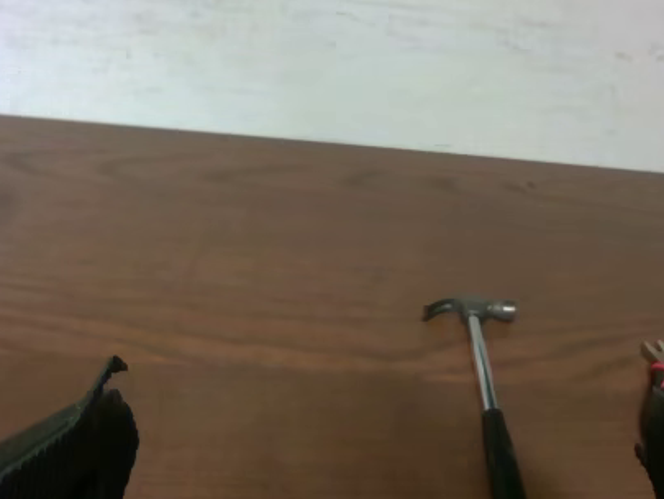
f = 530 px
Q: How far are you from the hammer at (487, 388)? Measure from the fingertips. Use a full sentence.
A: The hammer at (487, 388) sits 24.1 centimeters from the gripper's fingertips.
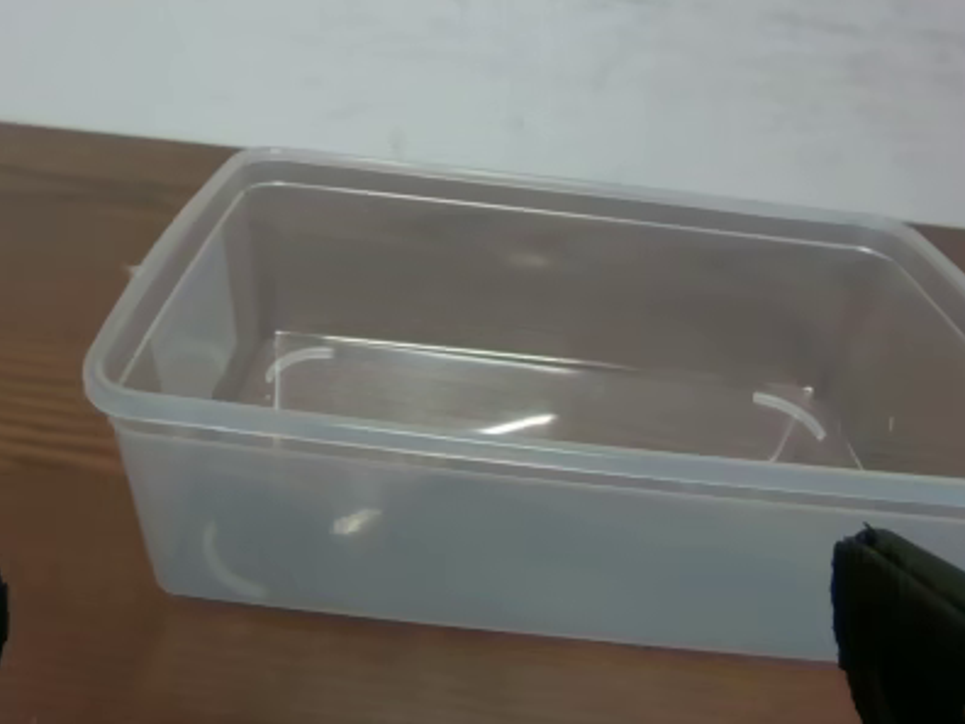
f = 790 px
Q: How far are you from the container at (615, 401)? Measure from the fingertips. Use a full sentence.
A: The container at (615, 401) sits 31.1 centimeters from the gripper's fingertips.
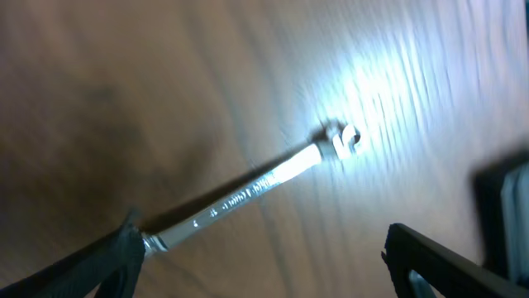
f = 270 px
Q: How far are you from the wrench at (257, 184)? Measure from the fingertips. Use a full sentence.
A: The wrench at (257, 184) sits 6.9 centimeters from the gripper's fingertips.
